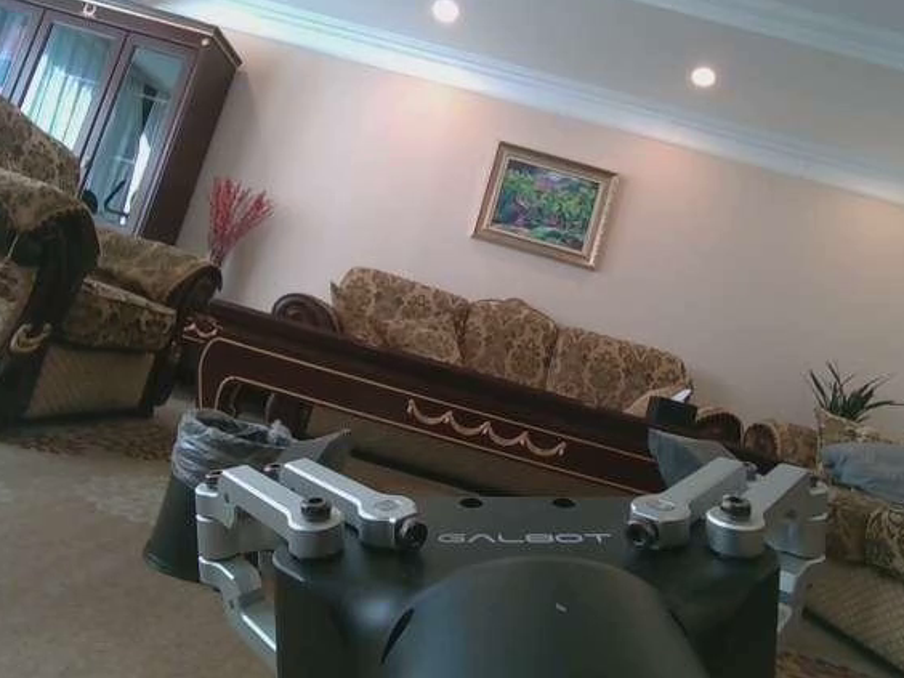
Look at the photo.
How wide is the framed landscape painting from the gripper's point of view?
~0.76 m

Between the framed landscape painting at [545, 202] and the trash bin at [213, 439], how far is it?
~3.08 m

Tell me which of the framed landscape painting and the trash bin is more distant from the lens.
the framed landscape painting

